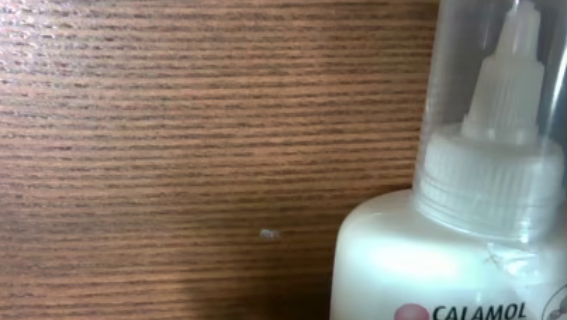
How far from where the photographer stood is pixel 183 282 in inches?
4.69

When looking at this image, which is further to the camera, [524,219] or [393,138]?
[393,138]

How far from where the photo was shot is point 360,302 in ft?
0.293

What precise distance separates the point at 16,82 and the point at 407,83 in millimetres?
83

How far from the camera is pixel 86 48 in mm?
101

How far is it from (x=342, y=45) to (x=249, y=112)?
0.025 metres

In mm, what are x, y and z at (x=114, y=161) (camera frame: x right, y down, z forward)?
(-38, 1, 109)

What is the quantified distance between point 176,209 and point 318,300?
44 mm

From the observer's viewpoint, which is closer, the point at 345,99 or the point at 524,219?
the point at 524,219

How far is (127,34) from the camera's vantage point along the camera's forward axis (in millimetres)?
100

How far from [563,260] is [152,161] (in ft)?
0.294

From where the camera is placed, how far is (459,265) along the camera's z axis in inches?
3.17

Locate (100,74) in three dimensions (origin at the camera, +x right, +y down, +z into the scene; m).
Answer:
(-0.038, -0.018, 0.102)

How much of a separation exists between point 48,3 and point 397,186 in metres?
0.084

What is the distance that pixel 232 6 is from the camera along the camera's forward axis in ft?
0.324

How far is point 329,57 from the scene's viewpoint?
10.2cm

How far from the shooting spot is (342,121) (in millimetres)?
107

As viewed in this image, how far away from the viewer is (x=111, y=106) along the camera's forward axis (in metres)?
0.105

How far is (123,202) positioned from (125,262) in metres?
0.016

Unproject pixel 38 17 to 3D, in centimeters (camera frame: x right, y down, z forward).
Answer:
(-4.8, -2.8, 9.9)
